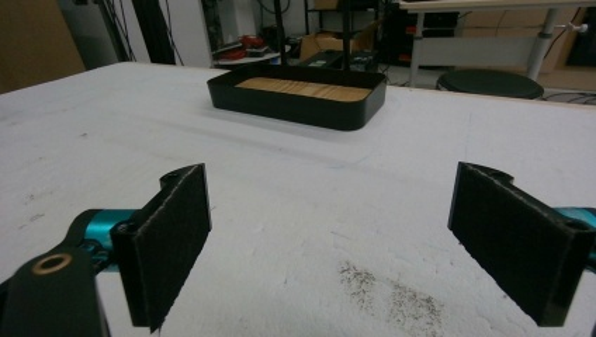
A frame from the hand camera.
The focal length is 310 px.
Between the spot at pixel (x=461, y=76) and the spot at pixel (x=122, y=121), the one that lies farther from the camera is the spot at pixel (x=461, y=76).
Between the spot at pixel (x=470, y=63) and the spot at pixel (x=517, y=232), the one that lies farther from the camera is the spot at pixel (x=470, y=63).
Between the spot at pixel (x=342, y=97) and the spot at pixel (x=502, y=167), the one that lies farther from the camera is the spot at pixel (x=342, y=97).
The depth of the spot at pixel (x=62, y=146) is 12.4 in.
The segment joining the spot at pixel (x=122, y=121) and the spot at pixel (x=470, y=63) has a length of 71.6 in.
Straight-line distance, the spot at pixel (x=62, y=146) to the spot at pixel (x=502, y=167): 16.1 in.
